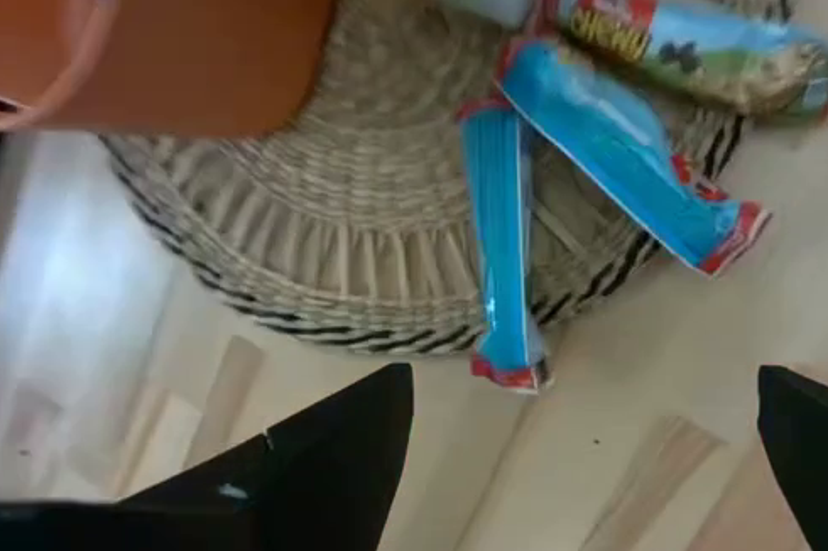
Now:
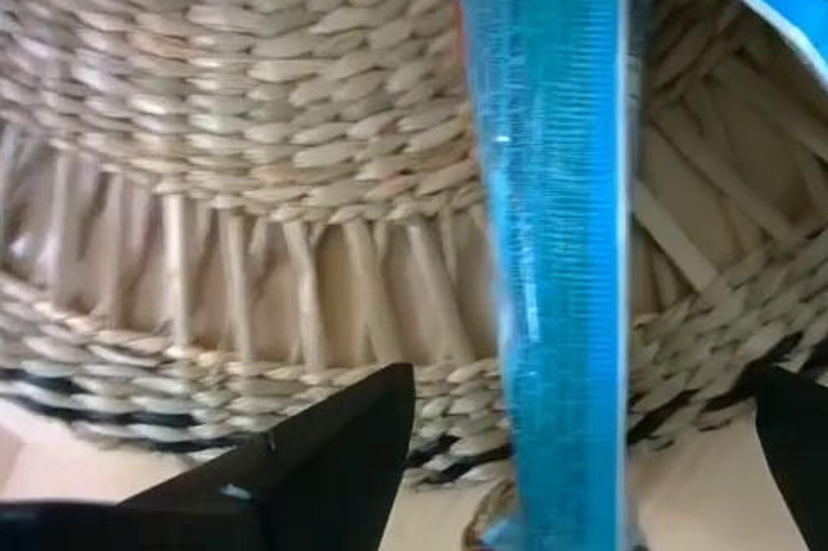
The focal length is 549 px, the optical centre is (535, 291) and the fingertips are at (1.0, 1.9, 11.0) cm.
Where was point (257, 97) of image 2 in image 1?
[380, 180]
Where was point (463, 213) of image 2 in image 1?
[468, 223]
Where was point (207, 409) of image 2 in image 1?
[357, 322]
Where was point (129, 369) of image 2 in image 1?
[321, 307]
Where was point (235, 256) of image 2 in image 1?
[370, 250]
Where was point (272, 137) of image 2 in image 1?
[387, 197]
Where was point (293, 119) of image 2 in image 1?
[395, 188]
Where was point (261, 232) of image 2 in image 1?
[381, 238]
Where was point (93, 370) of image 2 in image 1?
[304, 309]
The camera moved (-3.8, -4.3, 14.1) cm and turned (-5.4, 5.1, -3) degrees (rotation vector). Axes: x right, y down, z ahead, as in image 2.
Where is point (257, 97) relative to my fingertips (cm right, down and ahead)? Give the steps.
Same point in image 1: (380, 180)
Lens distortion: small
Corrected for the turn = (380, 180) rotated by (5.4, -5.1, 3) degrees = (329, 111)
Shift in x = 329 − 257 = 72 px
Pixels from centre = 329 − 535 = -206 px
Depth = (focal length × move right − pixels from centre × move ahead) ÷ shift = (549 × (-3.8) − (-206) × 14.1) ÷ 72 = (-2086.2 − (-2904.6)) ÷ 72 = 818.4 ÷ 72 = 11.4 cm
Right of the camera = (x − centre x) × depth ÷ focal length = (257 − 535) × 11.4 ÷ 549 = -5.8 cm
Down from the camera = (y − centre y) × depth ÷ focal length = (97 − 291) × 11.4 ÷ 549 = -4.0 cm
From the fingertips = (right, down, depth) − fingertips = (-5.8, -4.0, 11.4) − (1.0, 1.9, 11.0) = (-6.8, -5.9, 0.4) cm
If I closed now, would that point be between the fingertips? no
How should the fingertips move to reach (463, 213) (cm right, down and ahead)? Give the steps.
Same point in image 1: (468, 223)
Lens distortion: small
Corrected for the turn = (468, 223) rotated by (5.4, -5.1, 3) degrees = (421, 163)
Shift in y = 163 − 213 = -50 px
Pixels from centre = 163 − 291 = -128 px
Depth = (focal length × move down − pixels from centre × move ahead) ÷ shift = (549 × (-4.3) − (-128) × 14.1) ÷ (-50) = (-2360.7 − (-1804.8)) ÷ (-50) = -555.9 ÷ (-50) = 11.1 cm
Right of the camera = (x − centre x) × depth ÷ focal length = (463 − 535) × 11.1 ÷ 549 = -1.5 cm
Down from the camera = (y − centre y) × depth ÷ focal length = (213 − 291) × 11.1 ÷ 549 = -1.6 cm
From the fingertips = (right, down, depth) − fingertips = (-1.5, -1.6, 11.1) − (1.0, 1.9, 11.0) = (-2.5, -3.5, 0.1) cm
If I closed now, would that point be between the fingertips? no
